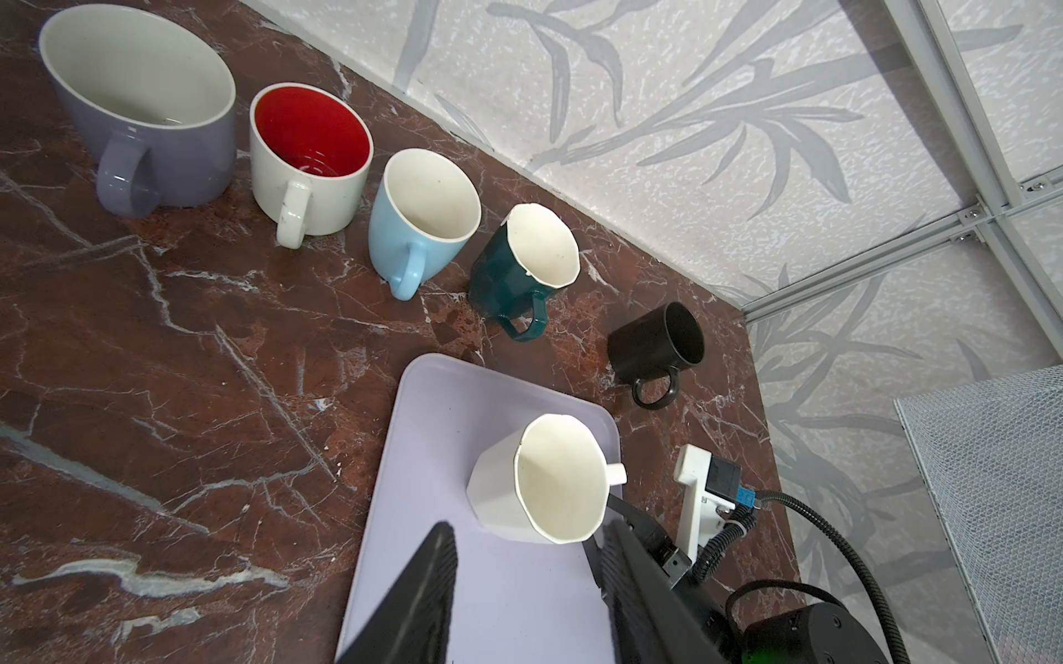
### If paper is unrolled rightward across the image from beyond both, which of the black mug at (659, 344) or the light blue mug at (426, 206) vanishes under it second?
the black mug

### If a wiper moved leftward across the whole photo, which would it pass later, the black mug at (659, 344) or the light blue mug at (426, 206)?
the light blue mug

